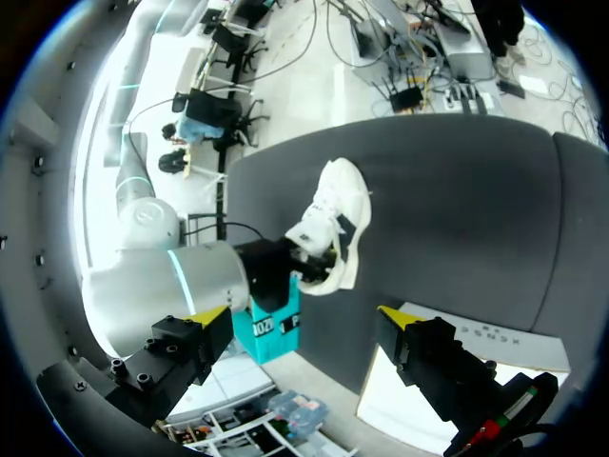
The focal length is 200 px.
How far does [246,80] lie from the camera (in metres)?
2.429

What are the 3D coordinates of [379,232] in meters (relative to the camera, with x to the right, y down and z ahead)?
(0.144, -0.003, 0.380)

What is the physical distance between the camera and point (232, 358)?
284.3cm

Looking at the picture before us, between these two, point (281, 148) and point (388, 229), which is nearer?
point (388, 229)

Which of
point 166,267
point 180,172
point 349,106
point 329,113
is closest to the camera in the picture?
point 166,267

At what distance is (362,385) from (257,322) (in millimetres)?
341

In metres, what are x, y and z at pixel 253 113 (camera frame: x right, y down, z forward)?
(-0.694, -1.592, 2.251)

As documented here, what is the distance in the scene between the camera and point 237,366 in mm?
2686

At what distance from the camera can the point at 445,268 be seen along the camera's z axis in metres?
0.282

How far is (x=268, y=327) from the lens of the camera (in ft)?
1.702

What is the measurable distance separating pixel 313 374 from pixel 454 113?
7.578 feet

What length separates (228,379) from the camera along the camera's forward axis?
2343 millimetres

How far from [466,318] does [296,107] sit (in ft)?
6.475

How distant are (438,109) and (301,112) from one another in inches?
48.48

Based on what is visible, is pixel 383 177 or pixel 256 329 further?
pixel 256 329

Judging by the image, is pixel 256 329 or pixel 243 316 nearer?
pixel 256 329

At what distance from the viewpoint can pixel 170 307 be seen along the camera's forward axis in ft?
0.482

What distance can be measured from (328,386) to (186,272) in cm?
211.7

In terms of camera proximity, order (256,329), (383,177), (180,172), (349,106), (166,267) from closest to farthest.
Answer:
(166,267) → (383,177) → (256,329) → (349,106) → (180,172)

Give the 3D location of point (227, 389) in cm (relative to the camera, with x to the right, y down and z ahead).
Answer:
(-114.1, 227.0, 211.6)

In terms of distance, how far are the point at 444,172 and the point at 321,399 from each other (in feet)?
8.033

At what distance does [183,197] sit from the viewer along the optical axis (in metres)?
2.672

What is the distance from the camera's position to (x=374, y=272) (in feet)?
1.291
